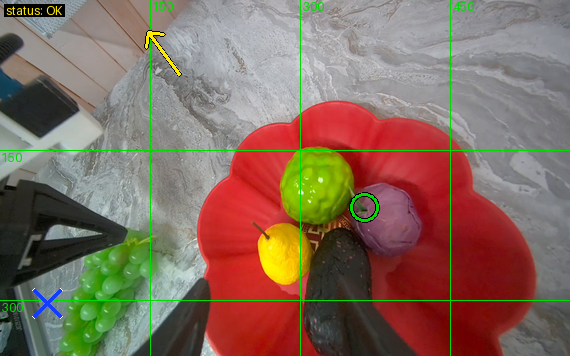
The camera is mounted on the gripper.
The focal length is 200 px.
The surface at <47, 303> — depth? about 27.7 cm
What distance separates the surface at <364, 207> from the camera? about 16.7 cm
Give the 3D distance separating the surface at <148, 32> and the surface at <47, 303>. about 59.0 cm
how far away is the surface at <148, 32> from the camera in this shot about 50.6 cm
